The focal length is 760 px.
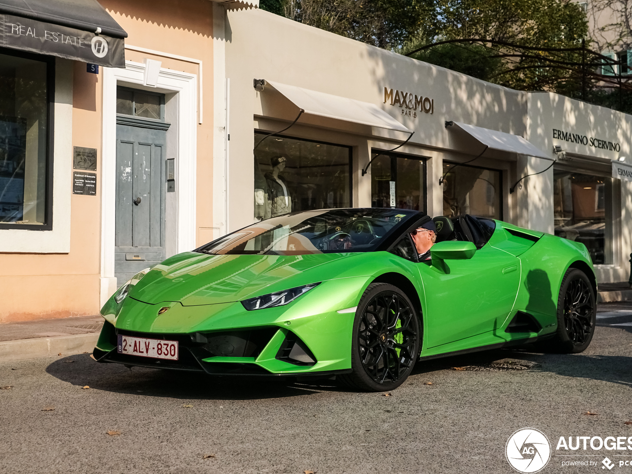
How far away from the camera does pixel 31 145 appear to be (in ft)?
31.6

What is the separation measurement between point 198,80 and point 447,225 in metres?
6.17

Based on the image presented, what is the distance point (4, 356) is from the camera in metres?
6.66

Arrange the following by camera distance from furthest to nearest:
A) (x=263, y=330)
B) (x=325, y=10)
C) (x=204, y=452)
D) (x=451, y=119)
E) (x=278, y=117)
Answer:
(x=325, y=10)
(x=451, y=119)
(x=278, y=117)
(x=263, y=330)
(x=204, y=452)

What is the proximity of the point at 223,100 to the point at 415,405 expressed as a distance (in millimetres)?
8066

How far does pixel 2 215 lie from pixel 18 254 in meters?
0.56

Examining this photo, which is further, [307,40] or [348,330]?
[307,40]

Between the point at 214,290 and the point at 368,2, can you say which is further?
the point at 368,2

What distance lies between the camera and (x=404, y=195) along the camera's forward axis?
16248 millimetres

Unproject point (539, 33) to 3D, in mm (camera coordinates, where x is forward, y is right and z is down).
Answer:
(33461, 9876, -8974)

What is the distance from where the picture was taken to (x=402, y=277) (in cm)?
528

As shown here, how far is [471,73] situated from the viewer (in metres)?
21.1

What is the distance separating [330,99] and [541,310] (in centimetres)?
755

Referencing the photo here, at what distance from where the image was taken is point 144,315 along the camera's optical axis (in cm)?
485

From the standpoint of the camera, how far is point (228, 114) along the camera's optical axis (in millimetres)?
11831

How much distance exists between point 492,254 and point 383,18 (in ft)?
99.3

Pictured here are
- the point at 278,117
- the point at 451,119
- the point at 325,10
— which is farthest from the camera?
the point at 325,10

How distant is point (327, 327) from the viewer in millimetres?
4632

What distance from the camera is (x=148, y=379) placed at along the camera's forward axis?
558 centimetres

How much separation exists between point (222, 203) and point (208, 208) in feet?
0.95

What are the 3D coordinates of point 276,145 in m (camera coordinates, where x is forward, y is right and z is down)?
(13.28, -0.69, -1.61)

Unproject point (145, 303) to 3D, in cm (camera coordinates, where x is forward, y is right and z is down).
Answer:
(499, -112, 44)

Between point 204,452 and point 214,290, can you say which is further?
point 214,290
